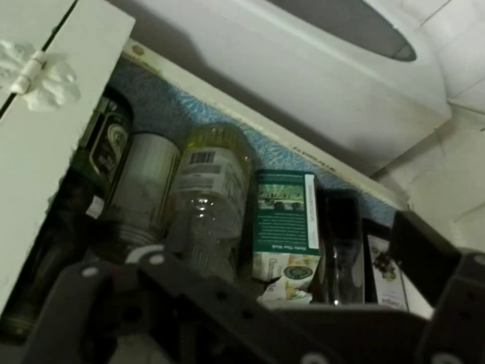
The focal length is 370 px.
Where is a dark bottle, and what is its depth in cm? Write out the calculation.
Location: (88, 185)
Endpoints: (16, 340), (126, 100)
Size in the image = √((126 − 16)² + (340 − 100)²) = 264 px
Actual size ≈ 23.3 cm
Distance = focal length × actual size ÷ size in the image = 370 × 23.3 ÷ 264 = 32.7 cm
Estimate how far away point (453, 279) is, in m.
0.097
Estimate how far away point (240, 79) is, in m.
0.466
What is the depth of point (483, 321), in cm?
8.3
